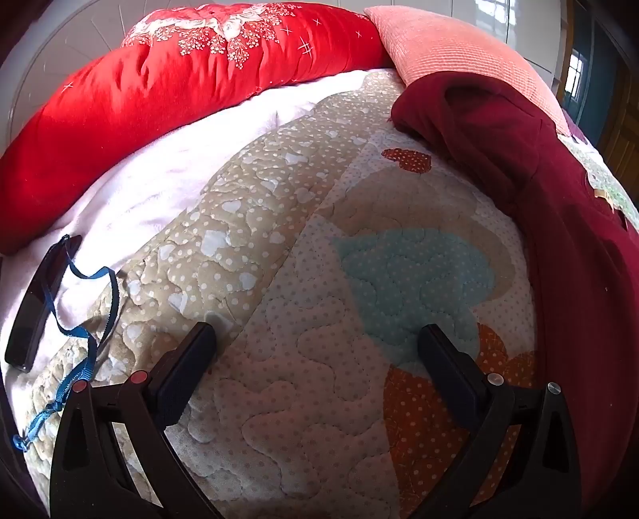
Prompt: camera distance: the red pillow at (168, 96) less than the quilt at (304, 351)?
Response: No

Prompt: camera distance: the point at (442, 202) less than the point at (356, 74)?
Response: Yes

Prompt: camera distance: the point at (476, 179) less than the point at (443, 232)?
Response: No

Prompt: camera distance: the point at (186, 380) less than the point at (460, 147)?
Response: Yes

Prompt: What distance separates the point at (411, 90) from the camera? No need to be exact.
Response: 158 mm

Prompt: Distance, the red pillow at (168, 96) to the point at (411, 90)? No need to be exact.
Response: 269 mm

